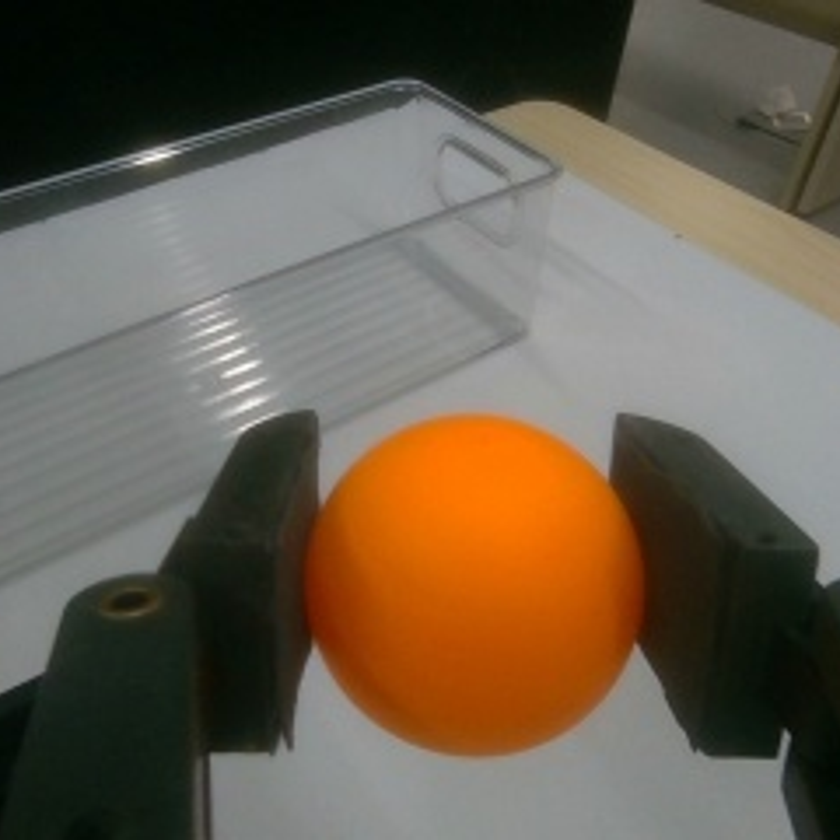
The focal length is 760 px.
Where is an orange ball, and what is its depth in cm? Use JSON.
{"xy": [474, 554], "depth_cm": 7.4}
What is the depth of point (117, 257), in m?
0.290
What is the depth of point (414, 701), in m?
0.075
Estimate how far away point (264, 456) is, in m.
0.088
